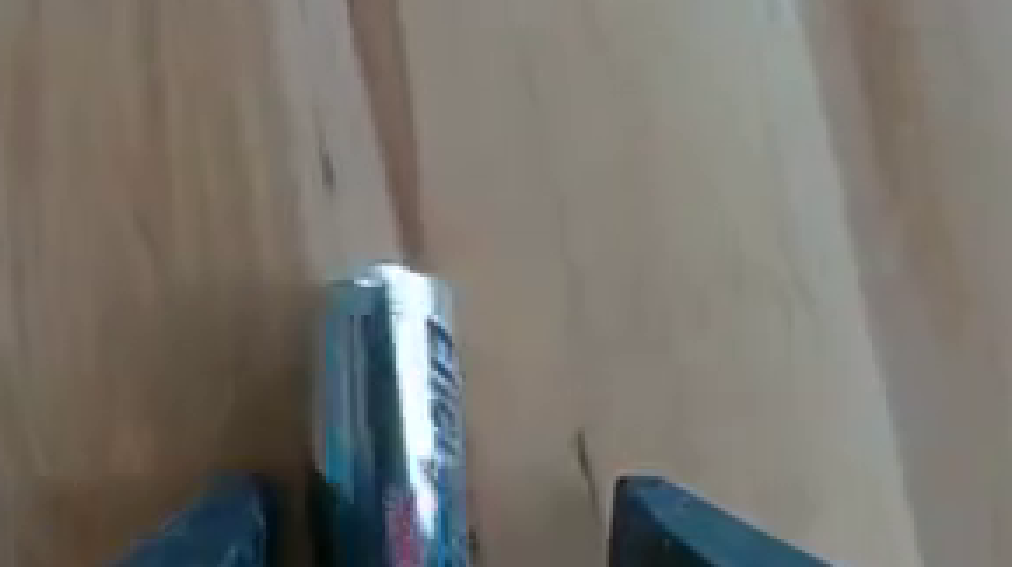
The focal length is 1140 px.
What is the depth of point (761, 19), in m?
0.119
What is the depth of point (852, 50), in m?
0.120
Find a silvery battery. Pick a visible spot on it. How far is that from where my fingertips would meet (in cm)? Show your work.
Where the fingertips would meet: pixel (456, 522), depth ~ 10.9 cm
Silvery battery: pixel (393, 540), depth ~ 10.3 cm
Ahead = object depth - fingertip depth = 10.3 - 10.9 = -0.6 cm
Right of the fingertips ~ -0.6 cm
Down from the fingertips ~ 0.1 cm
Straight-line distance = sqrt(ahead**2 + right**2 + down**2) = sqrt((-0.6)**2 + (-0.6)**2 + 0.1**2) = 0.9 cm
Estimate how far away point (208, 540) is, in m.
0.089
